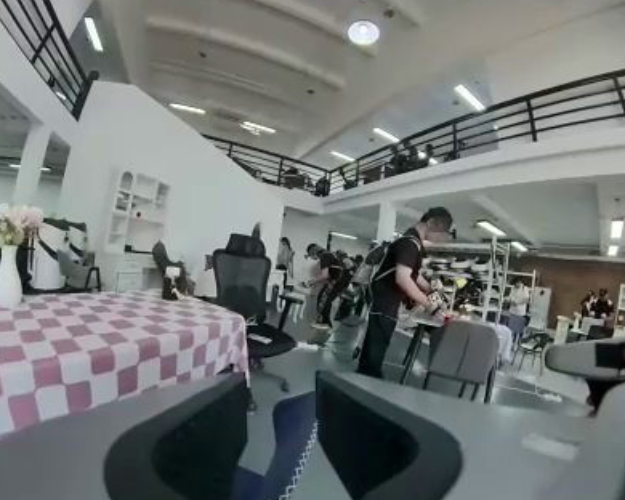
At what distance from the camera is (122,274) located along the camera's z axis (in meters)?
2.450

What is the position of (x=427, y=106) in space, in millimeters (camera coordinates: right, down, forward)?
(2546, -3106, 4677)

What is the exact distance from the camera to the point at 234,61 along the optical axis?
190.77 inches

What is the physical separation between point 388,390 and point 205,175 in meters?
4.267

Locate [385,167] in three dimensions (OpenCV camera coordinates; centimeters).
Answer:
(158.6, -177.3, 503.5)

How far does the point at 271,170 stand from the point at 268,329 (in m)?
4.946

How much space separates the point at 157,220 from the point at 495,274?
5.059 m

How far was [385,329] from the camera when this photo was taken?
188.9 cm

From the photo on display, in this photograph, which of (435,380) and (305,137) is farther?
(305,137)

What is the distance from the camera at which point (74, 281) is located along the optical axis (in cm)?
175.2

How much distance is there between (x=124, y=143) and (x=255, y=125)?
4.073m

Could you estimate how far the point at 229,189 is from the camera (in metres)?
3.983

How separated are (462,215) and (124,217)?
5.882m

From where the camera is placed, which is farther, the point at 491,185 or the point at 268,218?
the point at 268,218

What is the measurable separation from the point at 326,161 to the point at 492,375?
21.705 feet

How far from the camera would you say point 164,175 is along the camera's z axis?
3.271 metres

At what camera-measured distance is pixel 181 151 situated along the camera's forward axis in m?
3.445

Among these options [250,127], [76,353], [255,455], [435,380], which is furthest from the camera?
[250,127]

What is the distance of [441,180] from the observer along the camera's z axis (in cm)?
352.7

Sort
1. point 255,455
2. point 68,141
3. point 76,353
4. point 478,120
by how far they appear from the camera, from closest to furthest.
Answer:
point 76,353, point 255,455, point 68,141, point 478,120

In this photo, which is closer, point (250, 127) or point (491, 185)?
point (491, 185)

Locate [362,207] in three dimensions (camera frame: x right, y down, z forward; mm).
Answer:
(1119, -938, 5292)

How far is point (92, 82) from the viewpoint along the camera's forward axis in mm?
2700
